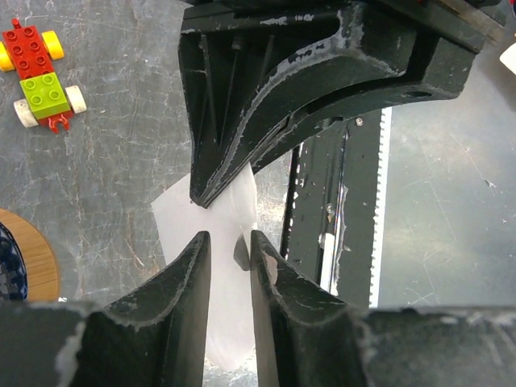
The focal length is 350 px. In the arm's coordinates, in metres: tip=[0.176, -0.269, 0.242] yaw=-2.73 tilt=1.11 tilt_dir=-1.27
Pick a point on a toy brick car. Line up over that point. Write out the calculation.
Toy brick car: at (22, 54)
Spot straight below the gripper: (223, 240)
Error right in the picture: about -0.162 m
Error up in the picture: about 0.193 m
Picture right, in the arm's axes = (cos(yaw), sin(yaw)) = (cos(-2.73), sin(-2.73)) = (-0.916, -0.400)
Picture up, in the arm's axes = (-sin(yaw), cos(yaw)) = (0.400, -0.916)
Move = error right * picture right + error up * picture up = -0.162 * (-0.916, -0.400) + 0.193 * (0.400, -0.916) = (0.226, -0.112) m
Target = tip + move = (0.176, -0.269) + (0.226, -0.112) = (0.402, -0.381) m
Length of the move = sqrt(0.226^2 + (-0.112)^2) = 0.252 m
Lined up already (within 0.02 m)? 0.252 >= 0.02, so no
